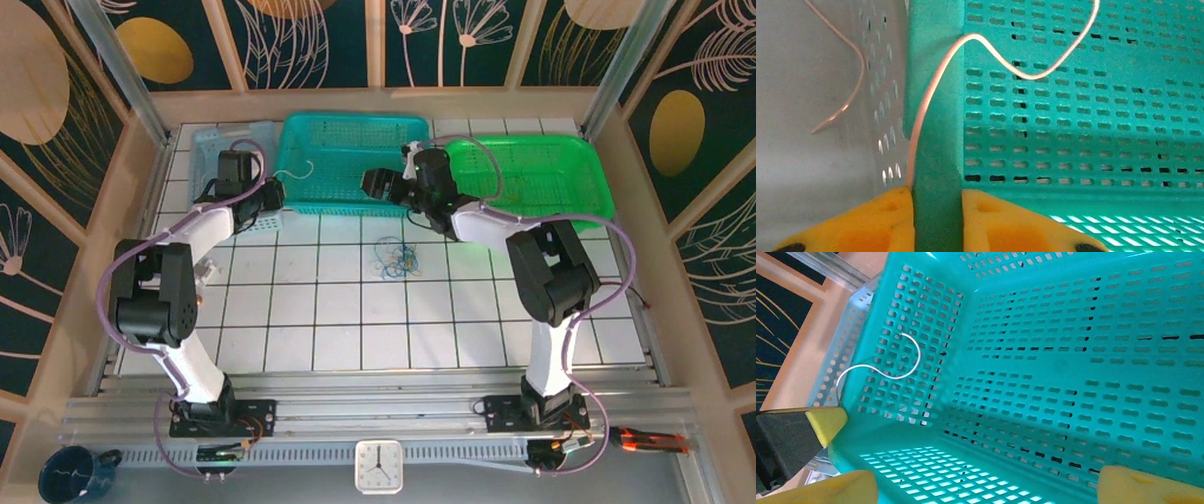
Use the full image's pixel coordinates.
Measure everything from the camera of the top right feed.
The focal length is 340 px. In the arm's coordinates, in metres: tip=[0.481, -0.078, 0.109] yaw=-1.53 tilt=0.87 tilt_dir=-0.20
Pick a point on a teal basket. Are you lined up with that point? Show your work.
Teal basket: at (1104, 133)
Where the gripper would land if lowered straight down: (934, 208)
Offset right in the picture ~ 0.142 m
Offset up in the picture ~ 0.048 m
Picture right, in the arm's axes = (cos(yaw), sin(yaw)) = (cos(-1.53), sin(-1.53)) = (0.041, -0.999)
Picture up, in the arm's axes = (-sin(yaw), cos(yaw)) = (0.999, 0.041)
Move = offset right * picture right + offset up * picture up = 0.142 * (0.041, -0.999) + 0.048 * (0.999, 0.041) = (0.054, -0.140) m
Goal = tip + move = (0.481, -0.078) + (0.054, -0.140) = (0.535, -0.218) m
Length of the move = sqrt(0.054**2 + (-0.140)**2) = 0.150 m
Lined up (within 0.02 m)? 0.150 >= 0.02, so no
